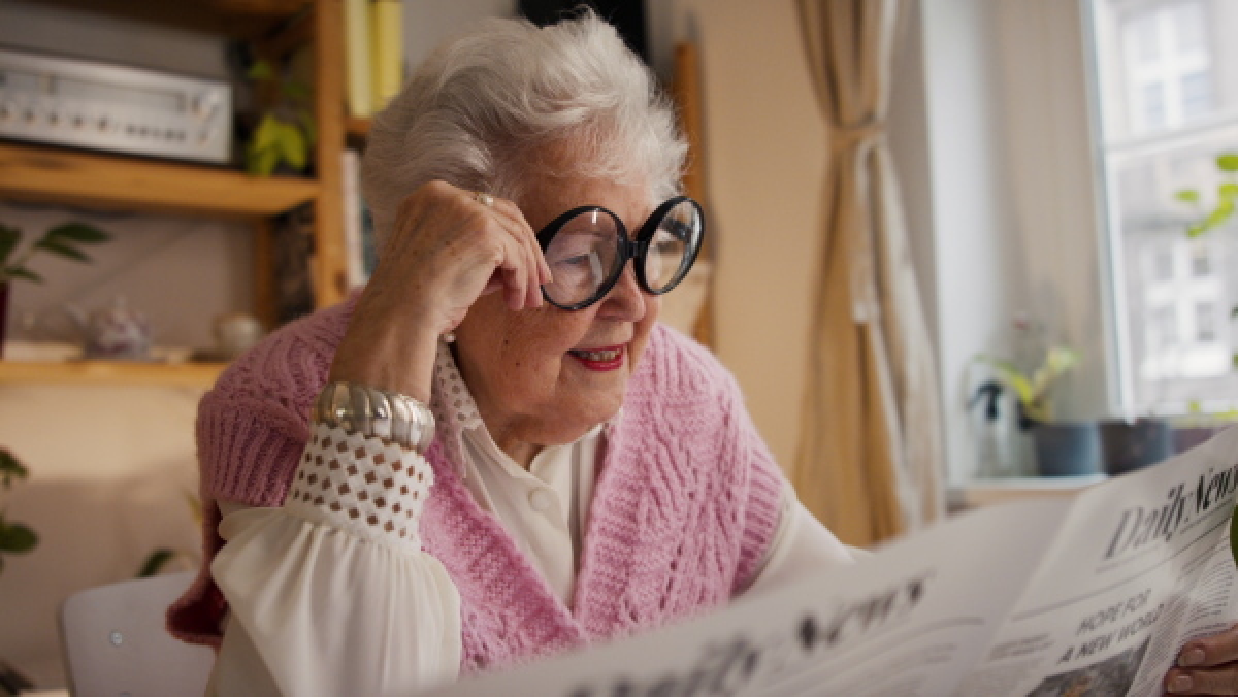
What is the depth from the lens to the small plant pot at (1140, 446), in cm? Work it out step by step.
Edges: (1102, 447), (1172, 446)
Physical size across the view ≈ 14.6 cm
Apparent size = √((1172 - 1102)² + (447 - 446)²) = 70 px
Focal length ≈ 1010 px
Depth = focal length · physical size / apparent size = 1010 · 14.6 / 70 = 210.7 cm
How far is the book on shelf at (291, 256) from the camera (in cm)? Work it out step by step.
Edges: (294, 209), (293, 319)
Physical size across the view ≈ 26.5 cm
Apparent size = √((294 - 293)² + (319 - 209)²) = 110 px
Depth = focal length · physical size / apparent size = 1010 · 26.5 / 110 = 243.3 cm
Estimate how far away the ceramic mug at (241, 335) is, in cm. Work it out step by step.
Edges: (213, 333), (263, 333)
Physical size across the view ≈ 11.4 cm
Apparent size = 263 - 213 = 50 px
Depth = focal length · physical size / apparent size = 1010 · 11.4 / 50 = 230.3 cm
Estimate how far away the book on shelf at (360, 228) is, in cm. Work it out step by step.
Edges: (354, 150), (360, 287)
Physical size across the view ≈ 32.6 cm
Apparent size = √((360 - 354)² + (287 - 150)²) = 137 px
Depth = focal length · physical size / apparent size = 1010 · 32.6 / 137 = 240.3 cm
